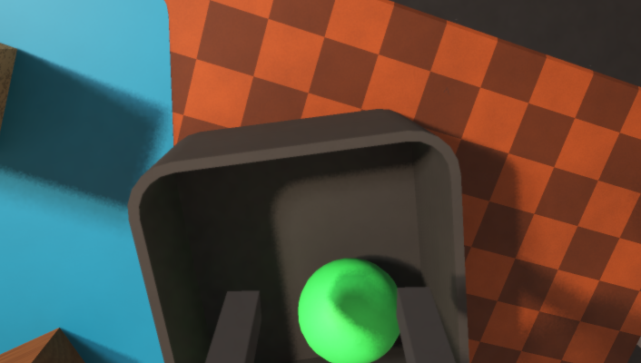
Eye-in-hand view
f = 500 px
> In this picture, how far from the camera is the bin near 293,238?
11.3 in
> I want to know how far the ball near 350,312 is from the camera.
9.5 in
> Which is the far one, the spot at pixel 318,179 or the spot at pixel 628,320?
the spot at pixel 628,320
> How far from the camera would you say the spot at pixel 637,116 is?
11.2 in
